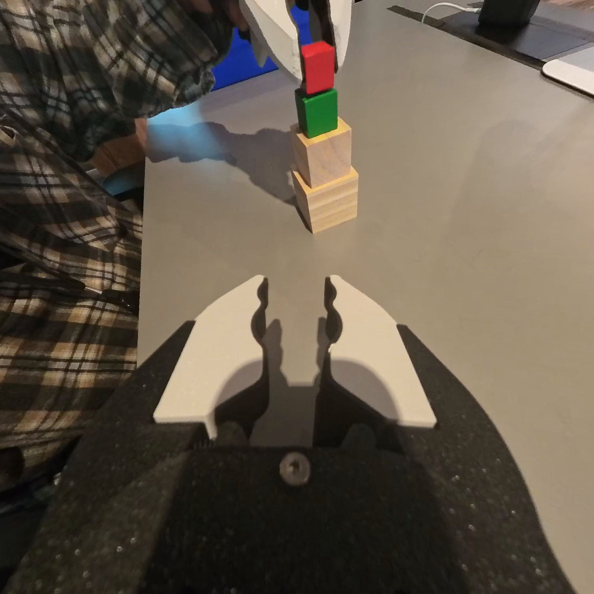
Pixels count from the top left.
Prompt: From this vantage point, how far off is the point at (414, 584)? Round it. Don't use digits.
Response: Four centimetres.

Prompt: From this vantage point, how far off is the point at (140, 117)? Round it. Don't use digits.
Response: Thirty-two centimetres.

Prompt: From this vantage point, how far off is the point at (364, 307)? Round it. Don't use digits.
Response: Ten centimetres.

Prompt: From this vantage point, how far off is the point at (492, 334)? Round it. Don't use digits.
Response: Eighteen centimetres.

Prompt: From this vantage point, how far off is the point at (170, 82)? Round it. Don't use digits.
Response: Twenty-eight centimetres.

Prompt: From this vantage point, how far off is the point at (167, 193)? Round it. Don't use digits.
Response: Thirty-five centimetres.

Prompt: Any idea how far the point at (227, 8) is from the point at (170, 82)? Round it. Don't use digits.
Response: Fourteen centimetres.

